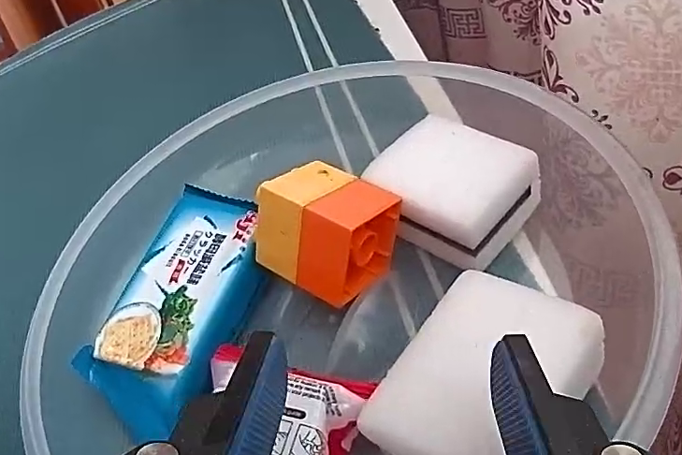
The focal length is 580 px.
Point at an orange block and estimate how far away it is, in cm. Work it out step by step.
Location: (349, 227)
Edge pixels: (331, 306), (358, 179)
Size in pixels = sqrt((358 - 331)**2 + (306 - 179)**2) = 130 px
Actual size ~ 4.3 cm
Depth = focal length * actual size / size in pixels = 580 * 4.3 / 130 = 19.2 cm
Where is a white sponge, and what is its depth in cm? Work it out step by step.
Location: (469, 189)
Edge pixels: (384, 150), (522, 224)
Size in pixels = sqrt((522 - 384)**2 + (224 - 150)**2) = 157 px
Actual size ~ 5.7 cm
Depth = focal length * actual size / size in pixels = 580 * 5.7 / 157 = 21.1 cm
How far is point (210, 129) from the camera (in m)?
0.252
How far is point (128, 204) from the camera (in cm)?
23.3
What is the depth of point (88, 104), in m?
0.379
